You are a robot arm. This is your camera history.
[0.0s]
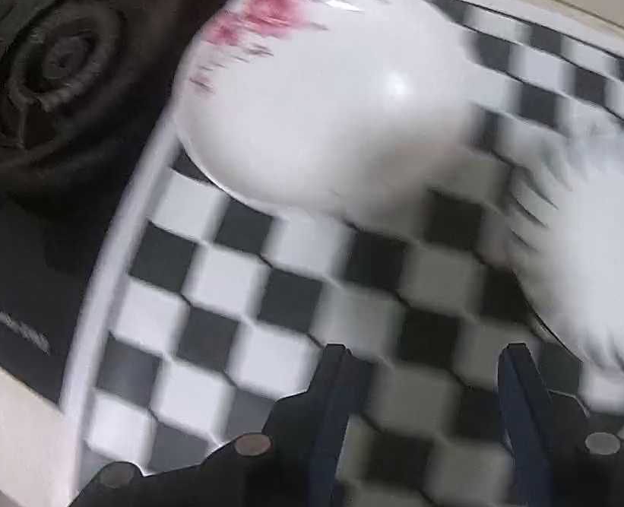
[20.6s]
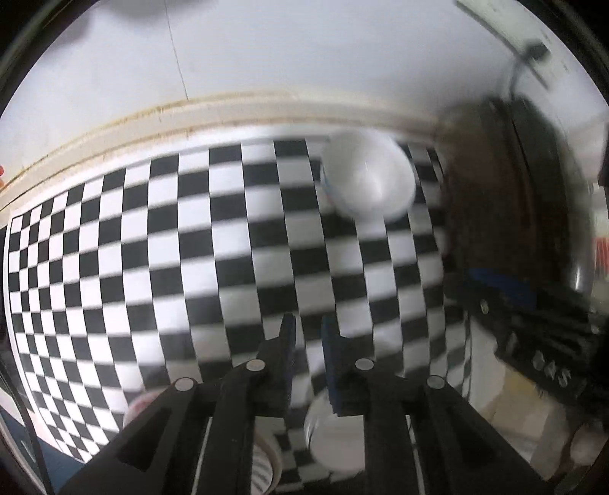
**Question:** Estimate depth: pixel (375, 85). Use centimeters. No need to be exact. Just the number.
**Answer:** 24

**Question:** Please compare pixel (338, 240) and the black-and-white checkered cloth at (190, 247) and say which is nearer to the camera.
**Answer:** black-and-white checkered cloth at (190, 247)

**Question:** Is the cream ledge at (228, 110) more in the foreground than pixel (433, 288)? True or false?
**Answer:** True.

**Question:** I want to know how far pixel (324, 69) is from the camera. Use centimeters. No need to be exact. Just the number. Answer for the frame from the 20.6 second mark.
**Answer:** 21

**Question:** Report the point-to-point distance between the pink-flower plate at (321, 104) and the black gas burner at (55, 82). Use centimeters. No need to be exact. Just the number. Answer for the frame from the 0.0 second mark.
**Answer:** 24

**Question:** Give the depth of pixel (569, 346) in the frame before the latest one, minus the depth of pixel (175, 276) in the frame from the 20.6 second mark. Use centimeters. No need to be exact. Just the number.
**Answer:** 5

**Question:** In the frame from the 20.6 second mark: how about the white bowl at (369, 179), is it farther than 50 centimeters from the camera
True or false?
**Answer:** False.

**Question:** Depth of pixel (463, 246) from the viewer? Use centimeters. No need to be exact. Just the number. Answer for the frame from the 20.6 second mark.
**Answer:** 27

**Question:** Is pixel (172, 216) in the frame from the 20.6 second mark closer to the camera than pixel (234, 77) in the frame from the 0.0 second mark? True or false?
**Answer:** True.

